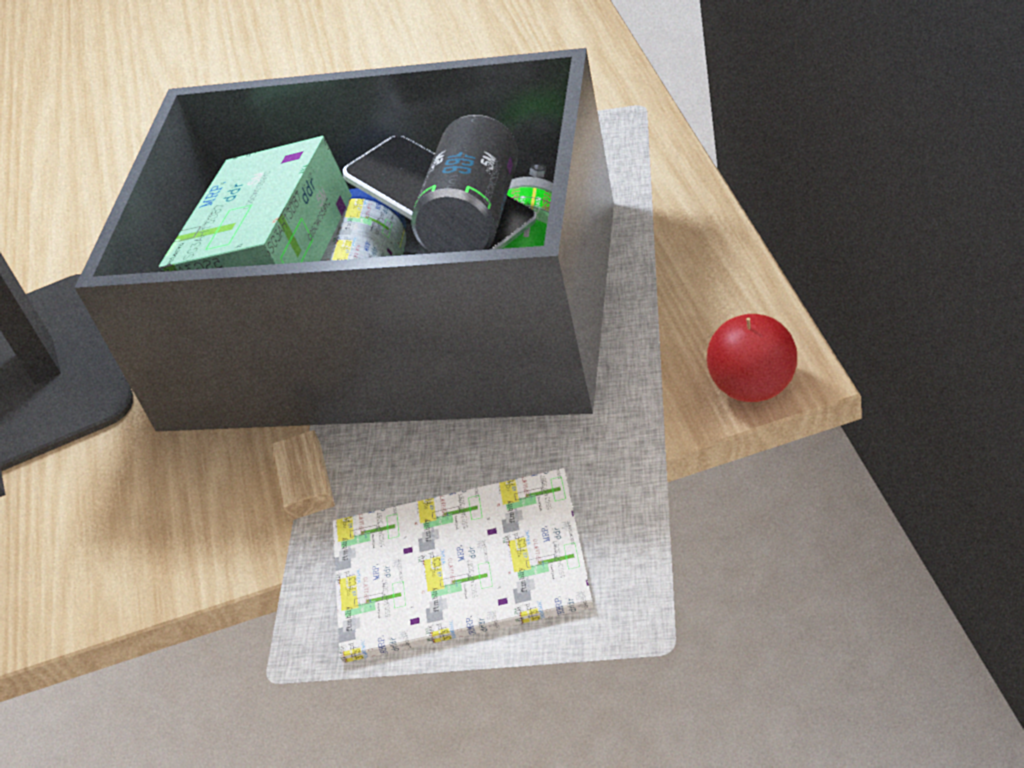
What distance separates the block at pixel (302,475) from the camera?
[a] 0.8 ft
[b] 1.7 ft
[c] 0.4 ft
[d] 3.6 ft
[d] 3.6 ft
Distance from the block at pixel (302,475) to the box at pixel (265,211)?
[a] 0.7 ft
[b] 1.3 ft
[a] 0.7 ft
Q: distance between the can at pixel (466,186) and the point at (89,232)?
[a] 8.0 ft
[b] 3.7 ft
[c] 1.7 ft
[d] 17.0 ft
[c] 1.7 ft
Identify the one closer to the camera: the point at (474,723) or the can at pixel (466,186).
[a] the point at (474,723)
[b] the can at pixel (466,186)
[b] the can at pixel (466,186)
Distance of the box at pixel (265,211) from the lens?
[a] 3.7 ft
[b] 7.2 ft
[a] 3.7 ft
